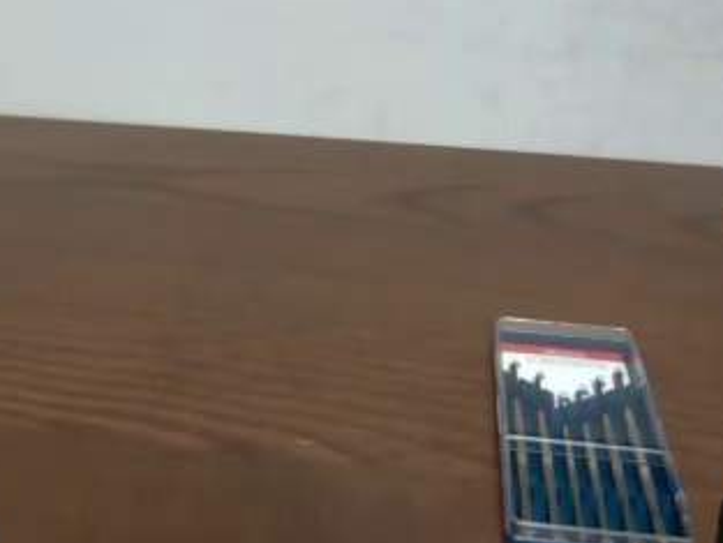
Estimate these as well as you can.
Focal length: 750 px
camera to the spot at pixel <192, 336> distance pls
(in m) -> ~0.398 m.
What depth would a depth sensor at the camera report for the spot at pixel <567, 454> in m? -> ~0.314 m.
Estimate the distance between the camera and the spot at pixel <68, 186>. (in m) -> ~0.545 m.
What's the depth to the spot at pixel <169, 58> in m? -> ~0.599 m.
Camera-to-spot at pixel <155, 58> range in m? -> ~0.601 m.
